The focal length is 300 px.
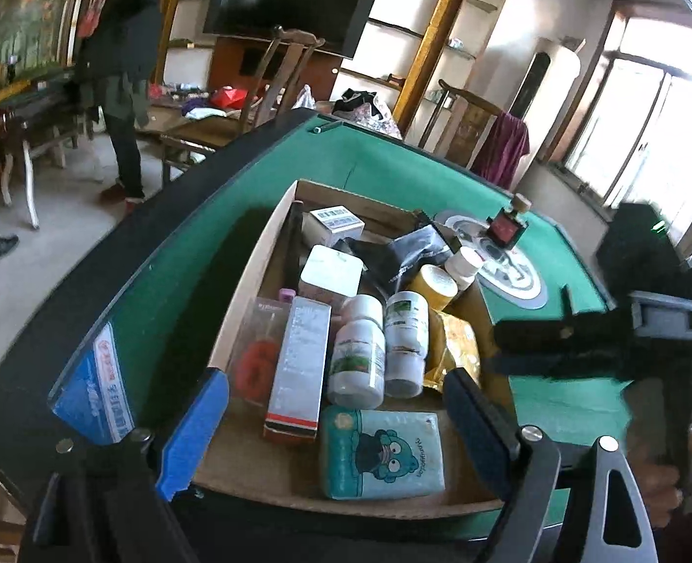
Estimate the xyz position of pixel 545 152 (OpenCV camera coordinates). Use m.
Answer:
(1.486, -0.957, 1.720)

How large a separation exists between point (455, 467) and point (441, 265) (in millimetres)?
191

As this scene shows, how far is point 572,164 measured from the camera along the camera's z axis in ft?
5.385

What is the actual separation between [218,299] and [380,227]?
203 millimetres

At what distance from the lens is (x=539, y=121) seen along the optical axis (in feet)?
5.052

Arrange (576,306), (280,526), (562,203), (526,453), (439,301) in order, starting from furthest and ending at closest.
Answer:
(562,203), (576,306), (439,301), (280,526), (526,453)

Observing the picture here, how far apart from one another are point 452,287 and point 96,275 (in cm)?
31.1

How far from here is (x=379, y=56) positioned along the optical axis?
1764mm

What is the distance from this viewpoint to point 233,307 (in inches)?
6.86

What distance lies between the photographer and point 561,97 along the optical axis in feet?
4.540

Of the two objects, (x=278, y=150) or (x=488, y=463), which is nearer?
(x=488, y=463)

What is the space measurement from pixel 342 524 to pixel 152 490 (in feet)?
0.433

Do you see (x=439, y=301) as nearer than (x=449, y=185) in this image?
Yes

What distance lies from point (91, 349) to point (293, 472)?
0.156m

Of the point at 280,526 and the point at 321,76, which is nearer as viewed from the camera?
the point at 280,526

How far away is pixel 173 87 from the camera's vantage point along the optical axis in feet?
6.061

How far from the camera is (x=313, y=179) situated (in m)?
0.413

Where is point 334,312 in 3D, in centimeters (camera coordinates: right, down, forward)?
(-0.9, 2.3, 22.7)

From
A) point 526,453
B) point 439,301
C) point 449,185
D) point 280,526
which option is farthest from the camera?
point 449,185

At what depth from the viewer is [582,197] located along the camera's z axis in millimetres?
1349

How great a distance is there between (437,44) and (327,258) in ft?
7.403

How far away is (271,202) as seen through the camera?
33.4 centimetres

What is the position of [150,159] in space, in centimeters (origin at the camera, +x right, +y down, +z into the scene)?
(-133.9, -85.7, 163.3)
